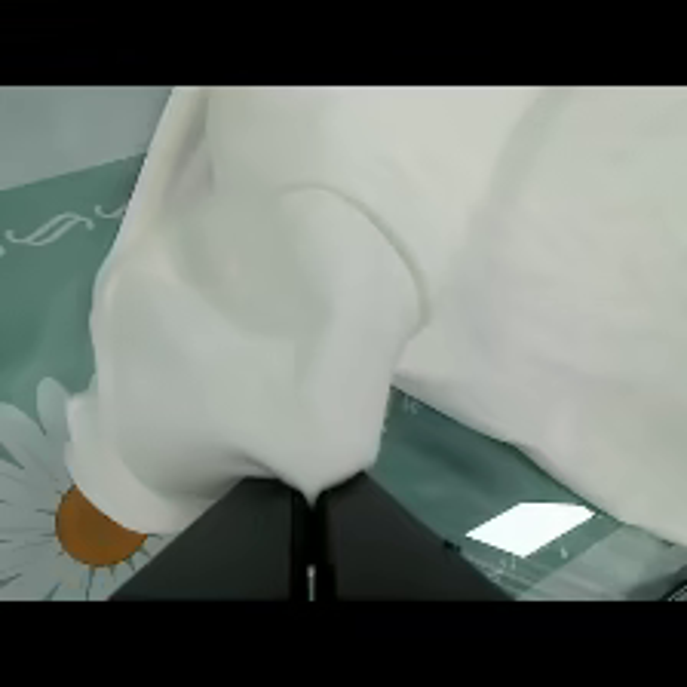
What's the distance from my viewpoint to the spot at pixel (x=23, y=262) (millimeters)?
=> about 281 millimeters
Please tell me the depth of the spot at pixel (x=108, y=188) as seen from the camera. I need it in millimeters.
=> about 296 millimeters
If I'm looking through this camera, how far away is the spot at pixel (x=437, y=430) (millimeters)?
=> about 359 millimeters
